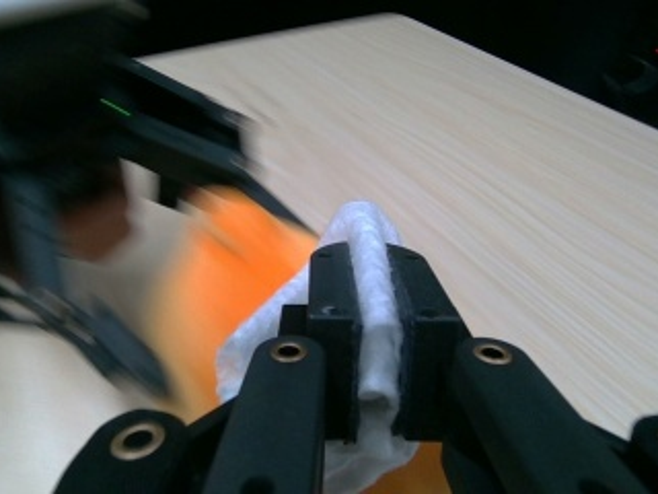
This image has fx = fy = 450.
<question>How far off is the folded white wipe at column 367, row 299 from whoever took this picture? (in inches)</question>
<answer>I'd estimate 3.4 inches.</answer>
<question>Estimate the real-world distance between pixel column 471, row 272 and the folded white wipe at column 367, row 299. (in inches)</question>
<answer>roughly 8.9 inches</answer>
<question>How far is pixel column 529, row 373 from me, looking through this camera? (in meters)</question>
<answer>Pixel column 529, row 373 sits about 0.063 meters away.</answer>
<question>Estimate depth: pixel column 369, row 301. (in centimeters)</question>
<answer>Looks like 8.7 centimeters.</answer>
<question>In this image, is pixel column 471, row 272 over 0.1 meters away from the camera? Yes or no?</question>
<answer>Yes</answer>
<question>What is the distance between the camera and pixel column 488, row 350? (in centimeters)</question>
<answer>7.0 centimeters from the camera.</answer>
